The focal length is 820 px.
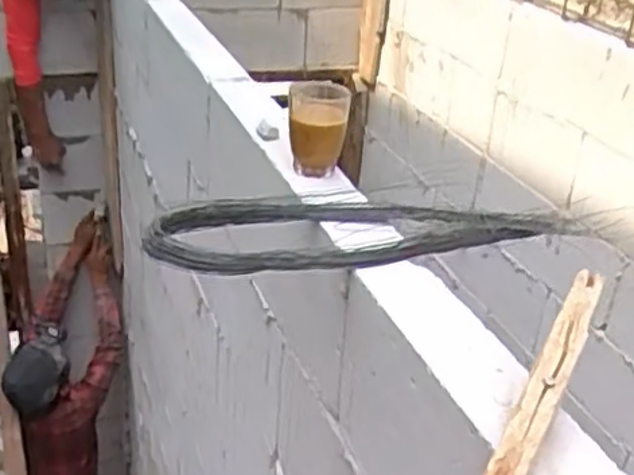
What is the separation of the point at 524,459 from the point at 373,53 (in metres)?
2.432

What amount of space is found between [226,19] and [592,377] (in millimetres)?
1632

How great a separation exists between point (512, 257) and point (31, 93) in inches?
58.57

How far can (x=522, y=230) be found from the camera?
0.867m

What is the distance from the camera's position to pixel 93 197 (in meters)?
2.647

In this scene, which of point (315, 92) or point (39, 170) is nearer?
point (315, 92)

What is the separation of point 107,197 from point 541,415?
7.428ft

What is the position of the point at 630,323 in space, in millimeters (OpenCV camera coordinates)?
(664, 183, 1721)

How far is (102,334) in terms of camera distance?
9.020 feet

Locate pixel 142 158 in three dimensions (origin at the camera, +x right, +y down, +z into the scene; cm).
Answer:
(-45.3, -20.5, 211.8)

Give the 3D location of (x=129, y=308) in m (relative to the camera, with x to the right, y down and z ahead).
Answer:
(-0.616, 0.235, 2.688)

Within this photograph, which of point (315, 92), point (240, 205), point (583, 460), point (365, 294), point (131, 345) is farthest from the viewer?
point (131, 345)

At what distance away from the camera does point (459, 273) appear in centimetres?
217.2

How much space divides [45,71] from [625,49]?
1.597 metres

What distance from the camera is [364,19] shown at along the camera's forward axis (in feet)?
8.830

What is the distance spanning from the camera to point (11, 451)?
271.5 centimetres

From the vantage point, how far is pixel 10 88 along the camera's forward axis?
2.486 m

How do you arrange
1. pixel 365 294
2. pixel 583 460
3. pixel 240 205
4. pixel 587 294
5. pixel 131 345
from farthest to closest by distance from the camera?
pixel 131 345, pixel 240 205, pixel 365 294, pixel 587 294, pixel 583 460

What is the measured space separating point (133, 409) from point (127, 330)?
31.1 centimetres

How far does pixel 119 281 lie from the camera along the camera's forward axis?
2.659 m

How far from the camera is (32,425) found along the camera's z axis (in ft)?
8.615

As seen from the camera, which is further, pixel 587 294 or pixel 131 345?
pixel 131 345
